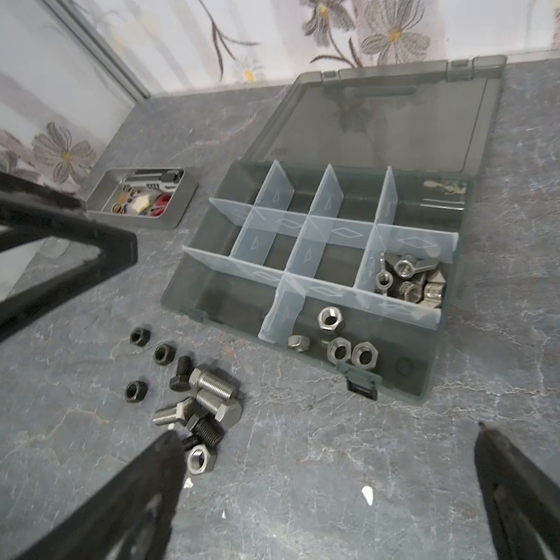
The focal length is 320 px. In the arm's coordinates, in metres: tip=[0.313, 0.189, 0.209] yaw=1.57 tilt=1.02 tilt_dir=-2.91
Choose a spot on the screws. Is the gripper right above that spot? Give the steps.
Screws: at (208, 398)
Spot straight below the gripper: (409, 461)
Error right in the picture ≈ -0.193 m
Error up in the picture ≈ 0.051 m
Picture right, in the arm's axes = (cos(yaw), sin(yaw)) = (cos(1.57), sin(1.57)) = (0.001, 1.000)
Picture up, in the arm's axes = (-sin(yaw), cos(yaw)) = (-1.000, 0.001)
Move = error right × picture right + error up × picture up = -0.193 × (0.001, 1.000) + 0.051 × (-1.000, 0.001) = (-0.051, -0.193) m
Goal = tip + move = (0.313, 0.189) + (-0.051, -0.193) = (0.262, -0.004) m
Length of the move = √((-0.051)² + (-0.193)²) = 0.200 m
Lined up (within 0.02 m)? 0.200 ≥ 0.02, so no
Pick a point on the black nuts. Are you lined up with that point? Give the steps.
Black nuts: at (165, 355)
Spot straight below the gripper: (409, 461)
Error right in the picture ≈ -0.278 m
Error up in the picture ≈ 0.103 m
Picture right, in the arm's axes = (cos(yaw), sin(yaw)) = (cos(1.57), sin(1.57)) = (0.001, 1.000)
Picture up, in the arm's axes = (-sin(yaw), cos(yaw)) = (-1.000, 0.001)
Move = error right × picture right + error up × picture up = -0.278 × (0.001, 1.000) + 0.103 × (-1.000, 0.001) = (-0.103, -0.278) m
Goal = tip + move = (0.313, 0.189) + (-0.103, -0.278) = (0.210, -0.089) m
Length of the move = √((-0.103)² + (-0.278)²) = 0.296 m
Lined up (within 0.02 m)? 0.296 ≥ 0.02, so no
